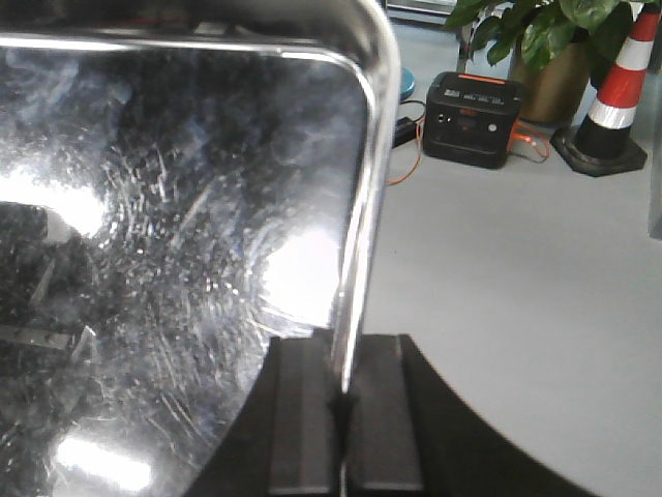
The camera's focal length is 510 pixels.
- Less than 9 cm from the camera: is that where the tray seen at x=177, y=229 is?
= no
- Ranking the surface at x=490, y=297 and the surface at x=124, y=326 by distance from the camera, which comes out farther?
= surface at x=490, y=297
- In this picture, how far from the camera is the surface at x=254, y=290 (cm)? No need to be exact. Number only.
= 16
- Not the pixel distance, the real one: how far is the tray seen at x=177, y=229 from the surface at x=272, y=27 (cm)? No need to be exact. Number only.
= 8
